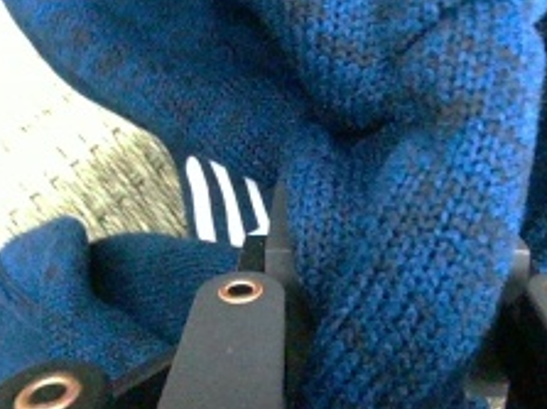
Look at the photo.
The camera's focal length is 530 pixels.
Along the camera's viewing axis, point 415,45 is 7 cm out.
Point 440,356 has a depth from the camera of 7 cm.
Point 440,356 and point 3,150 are 22 cm apart.
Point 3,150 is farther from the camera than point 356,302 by 16 cm.
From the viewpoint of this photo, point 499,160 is 7 cm away.
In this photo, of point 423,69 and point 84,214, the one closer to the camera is point 423,69.
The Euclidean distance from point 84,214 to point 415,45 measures 19 cm.
